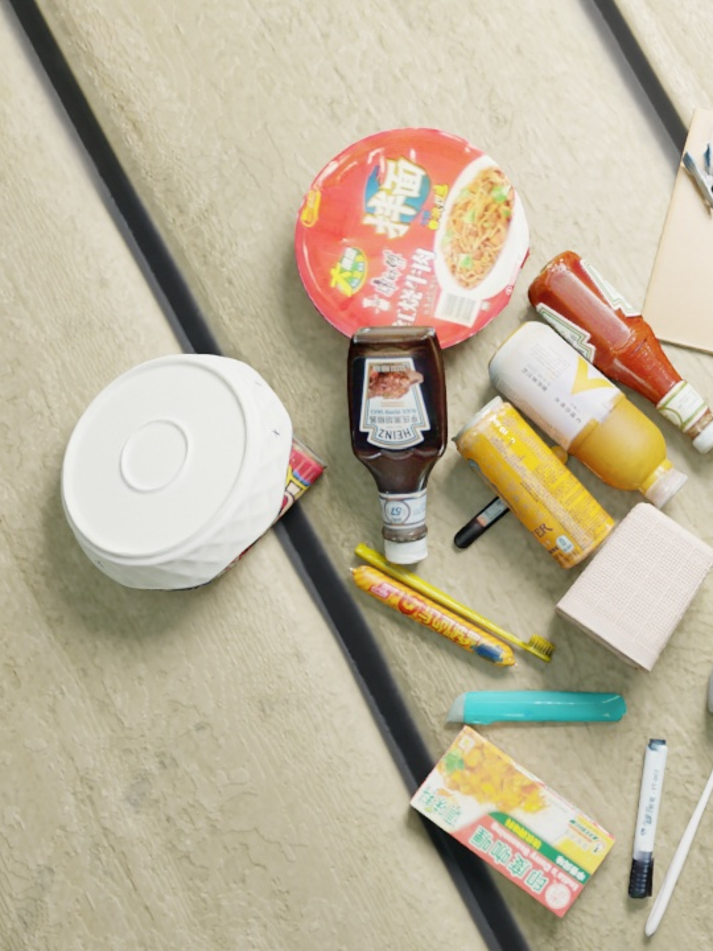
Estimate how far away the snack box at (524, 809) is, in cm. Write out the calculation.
Edges: (437, 763), (589, 879)
True size across the line of sight ~ 15.8 cm
Size in pixels = sqrt((589 - 437)**2 + (879 - 763)**2) = 191 px
Focal length ~ 1210 px
Distance = focal length * true size / size in pixels = 1210 * 15.8 / 191 = 100.1 cm
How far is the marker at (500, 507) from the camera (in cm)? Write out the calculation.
Edges: (454, 547), (560, 452)
True size across the line of sight ~ 12.1 cm
Size in pixels = sqrt((560 - 454)**2 + (547 - 452)**2) = 142 px
Distance = focal length * true size / size in pixels = 1210 * 12.1 / 142 = 103.1 cm
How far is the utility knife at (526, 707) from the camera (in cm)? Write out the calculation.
Edges: (450, 707), (626, 707)
True size across the line of sight ~ 14.8 cm
Size in pixels = 626 - 450 = 176 px
Distance = focal length * true size / size in pixels = 1210 * 14.8 / 176 = 101.8 cm
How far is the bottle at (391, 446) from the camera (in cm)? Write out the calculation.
Edges: (392, 326), (406, 566)
True size across the line of sight ~ 19.7 cm
Size in pixels = sqrt((406 - 392)**2 + (566 - 326)**2) = 240 px
Distance = focal length * true size / size in pixels = 1210 * 19.7 / 240 = 99.3 cm
